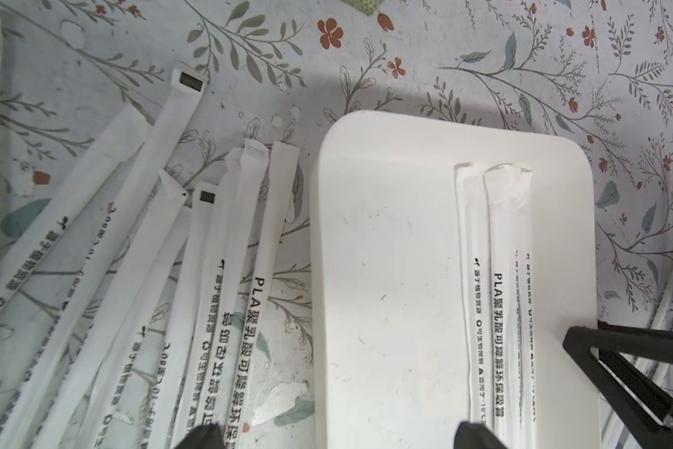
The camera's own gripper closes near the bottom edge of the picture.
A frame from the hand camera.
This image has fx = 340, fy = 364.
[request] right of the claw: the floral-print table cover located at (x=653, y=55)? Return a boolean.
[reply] true
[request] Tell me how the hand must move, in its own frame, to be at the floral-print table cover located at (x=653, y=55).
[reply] right by 11.2 inches, then up by 3.8 inches, then forward by 11.6 inches
